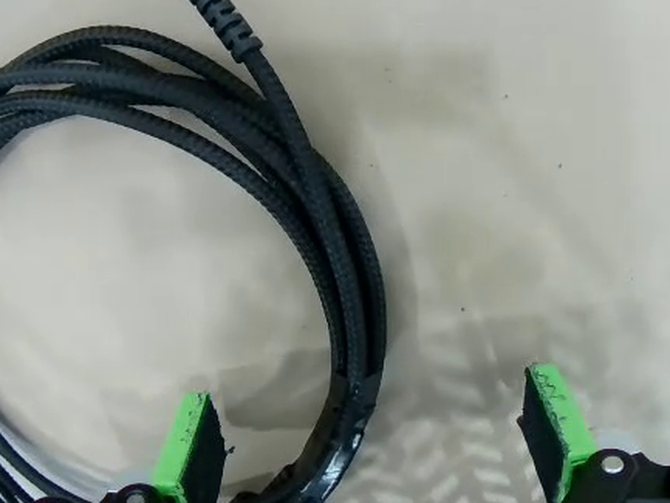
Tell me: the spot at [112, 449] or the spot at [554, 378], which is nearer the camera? spot at [554, 378]
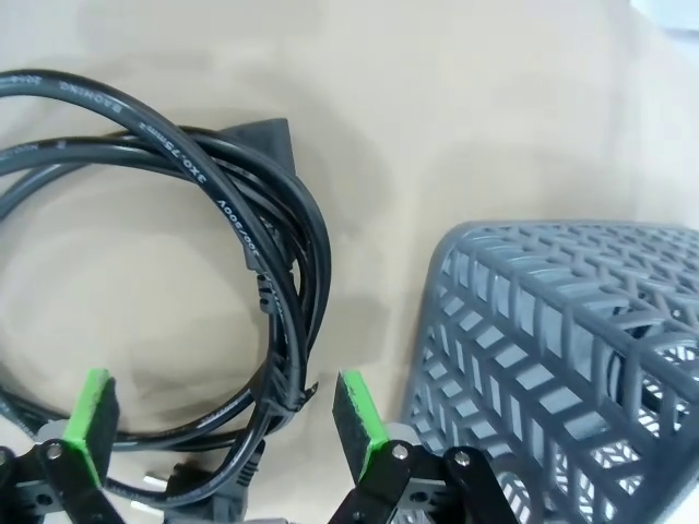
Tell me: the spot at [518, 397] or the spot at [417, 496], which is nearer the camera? spot at [417, 496]
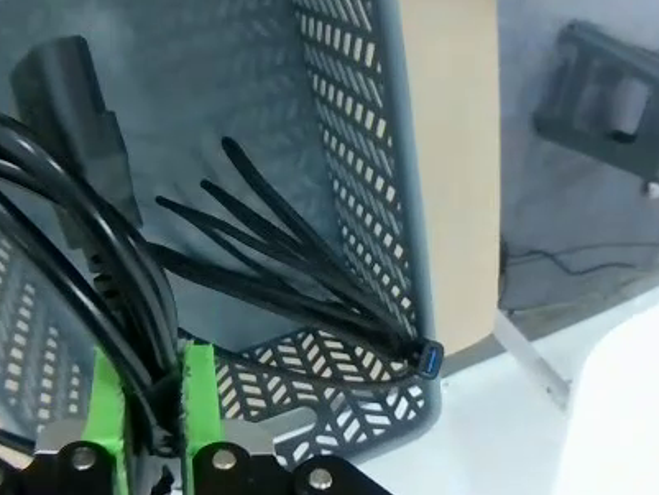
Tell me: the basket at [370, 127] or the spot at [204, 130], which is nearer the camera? basket at [370, 127]
